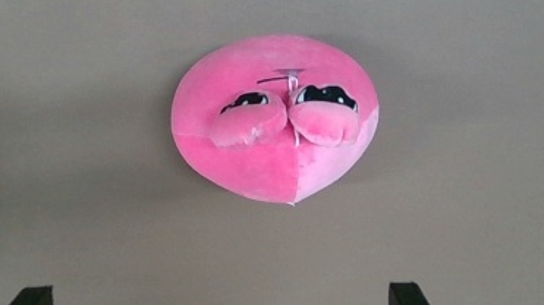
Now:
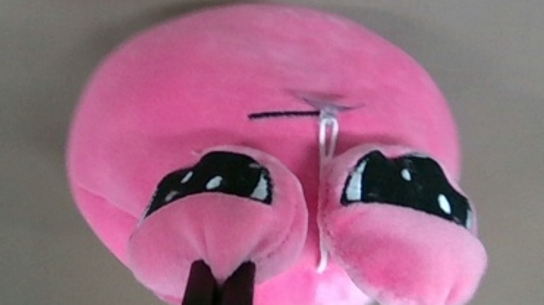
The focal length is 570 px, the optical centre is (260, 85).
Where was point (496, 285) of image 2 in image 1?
[432, 184]
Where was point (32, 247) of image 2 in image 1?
[140, 199]
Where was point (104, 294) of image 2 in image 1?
[187, 225]
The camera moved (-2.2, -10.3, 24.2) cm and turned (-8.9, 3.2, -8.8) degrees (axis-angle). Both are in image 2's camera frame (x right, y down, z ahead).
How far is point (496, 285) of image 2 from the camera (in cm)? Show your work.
Match in image 1: (432, 184)
Lens distortion: small
With the camera's turn undone = (432, 184) rotated by (8.9, -3.2, 8.8) degrees = (385, 116)
Parallax in y = 116 − 285 = -169 px
Pixels from centre = 116 − 85 = 31 px
Depth = (focal length × move down − pixels from centre × move ahead) / parallax = (570 × (-10.3) − 31 × 24.2) / (-169) = (-5871 − 750.2) / (-169) = -6621.2 / (-169) = 39.2 cm
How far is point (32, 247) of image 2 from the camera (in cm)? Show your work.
Match in image 1: (140, 199)
Lens distortion: small
With the camera's turn undone = (140, 199) rotated by (8.9, -3.2, 8.8) degrees = (99, 88)
Parallax in y = 88 − 247 = -159 px
Pixels from centre = 88 − 85 = 3 px
Depth = (focal length × move down − pixels from centre × move ahead) / parallax = (570 × (-10.3) − 3 × 24.2) / (-159) = (-5871 − 72.6) / (-159) = -5943.6 / (-159) = 37.4 cm
